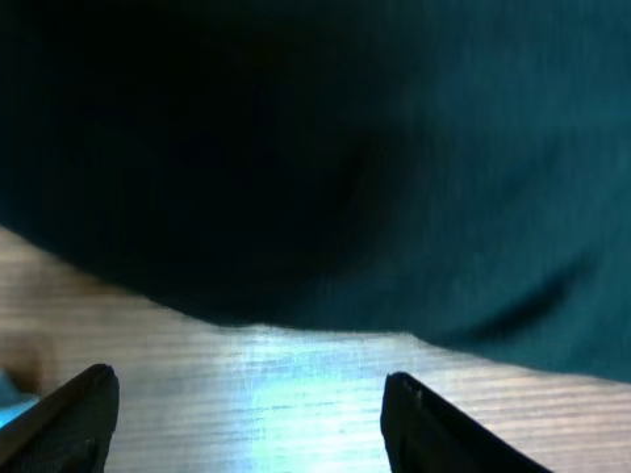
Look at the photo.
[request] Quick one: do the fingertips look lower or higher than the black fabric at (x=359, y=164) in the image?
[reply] lower
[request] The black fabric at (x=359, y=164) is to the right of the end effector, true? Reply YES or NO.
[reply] YES
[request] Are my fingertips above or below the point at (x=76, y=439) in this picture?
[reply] above
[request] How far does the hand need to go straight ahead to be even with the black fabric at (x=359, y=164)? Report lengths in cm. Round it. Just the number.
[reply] 4
